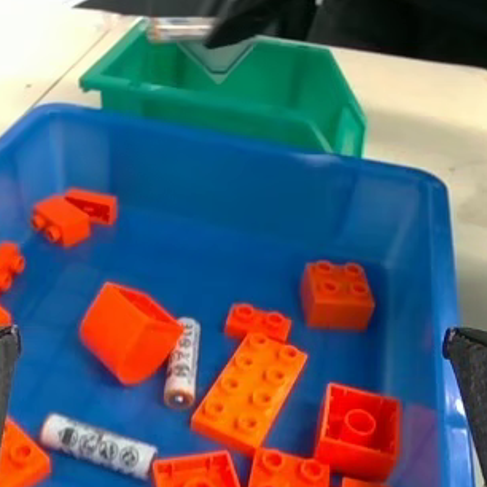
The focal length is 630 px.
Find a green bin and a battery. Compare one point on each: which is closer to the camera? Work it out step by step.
Green bin: at (284, 94), depth ≈ 44.3 cm
Battery: at (93, 444), depth ≈ 24.5 cm
Comparison: 24.5 < 44.3
Answer: battery
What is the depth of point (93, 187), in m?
0.377
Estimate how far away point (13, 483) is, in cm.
23.2
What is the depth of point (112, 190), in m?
0.376
